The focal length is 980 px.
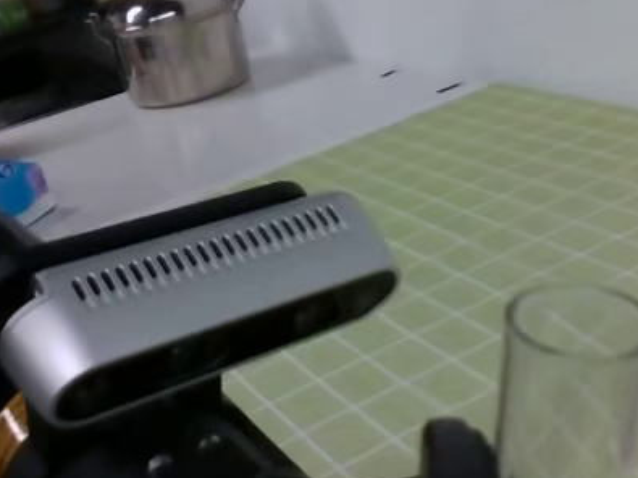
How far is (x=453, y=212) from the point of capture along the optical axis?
871 millimetres

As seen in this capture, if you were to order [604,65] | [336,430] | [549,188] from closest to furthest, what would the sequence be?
[336,430] → [549,188] → [604,65]

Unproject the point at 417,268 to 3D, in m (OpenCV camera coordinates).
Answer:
(0.079, 0.024, 0.786)

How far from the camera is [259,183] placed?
1.049 metres

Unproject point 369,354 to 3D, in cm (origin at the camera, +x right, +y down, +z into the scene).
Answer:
(3.5, 8.0, 67.7)

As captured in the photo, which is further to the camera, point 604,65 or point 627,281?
point 604,65

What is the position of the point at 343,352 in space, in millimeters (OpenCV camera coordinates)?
(17, 80, 686)

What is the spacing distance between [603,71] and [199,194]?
445mm

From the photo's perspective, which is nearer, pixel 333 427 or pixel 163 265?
pixel 163 265

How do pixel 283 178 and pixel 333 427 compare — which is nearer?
pixel 333 427

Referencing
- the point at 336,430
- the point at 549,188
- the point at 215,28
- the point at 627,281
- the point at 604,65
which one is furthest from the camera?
the point at 215,28

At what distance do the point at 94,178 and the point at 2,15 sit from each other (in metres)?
0.815

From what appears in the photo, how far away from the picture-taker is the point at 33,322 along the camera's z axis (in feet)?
0.717

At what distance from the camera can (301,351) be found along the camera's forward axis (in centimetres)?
70.0

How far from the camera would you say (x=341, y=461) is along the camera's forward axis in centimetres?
57.3

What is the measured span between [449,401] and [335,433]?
0.243 ft

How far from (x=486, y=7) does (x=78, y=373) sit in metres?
1.039

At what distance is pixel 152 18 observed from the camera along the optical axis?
1.415m

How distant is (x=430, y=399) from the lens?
613mm

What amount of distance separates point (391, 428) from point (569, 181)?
381 mm

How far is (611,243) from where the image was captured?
762 mm

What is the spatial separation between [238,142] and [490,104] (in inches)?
12.19

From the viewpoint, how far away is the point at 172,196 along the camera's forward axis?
1.087m
